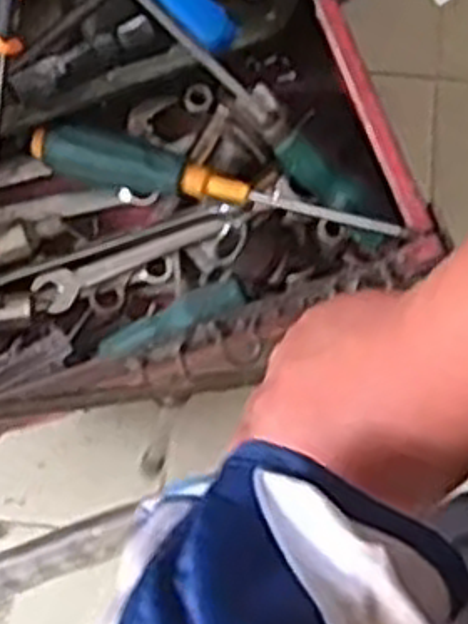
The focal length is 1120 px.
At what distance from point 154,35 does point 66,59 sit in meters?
0.053

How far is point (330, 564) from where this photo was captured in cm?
40.2

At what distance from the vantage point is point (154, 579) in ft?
1.378

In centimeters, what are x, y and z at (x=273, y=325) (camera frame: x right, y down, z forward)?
(2.1, 0.6, 60.5)

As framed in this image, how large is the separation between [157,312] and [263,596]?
302 mm

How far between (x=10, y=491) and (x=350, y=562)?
1.051 meters

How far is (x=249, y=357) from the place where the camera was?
597mm

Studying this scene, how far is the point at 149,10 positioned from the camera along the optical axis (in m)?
0.630

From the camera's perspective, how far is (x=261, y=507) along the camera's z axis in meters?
0.427

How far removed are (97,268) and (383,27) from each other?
93.6 cm

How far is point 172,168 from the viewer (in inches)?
25.12

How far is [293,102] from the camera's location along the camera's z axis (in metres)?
0.703

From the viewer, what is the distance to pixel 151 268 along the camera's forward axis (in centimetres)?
67.8

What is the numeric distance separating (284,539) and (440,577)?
5.7 cm

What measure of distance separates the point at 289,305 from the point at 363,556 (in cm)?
23.4

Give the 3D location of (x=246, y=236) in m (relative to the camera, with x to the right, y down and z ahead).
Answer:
(0.007, -0.044, 0.659)

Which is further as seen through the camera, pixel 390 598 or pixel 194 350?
pixel 194 350

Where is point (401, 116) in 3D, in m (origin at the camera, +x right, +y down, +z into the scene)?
(0.224, -0.261, 1.500)

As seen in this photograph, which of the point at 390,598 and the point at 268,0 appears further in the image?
the point at 268,0

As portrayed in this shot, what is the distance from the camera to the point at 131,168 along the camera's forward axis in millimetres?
639
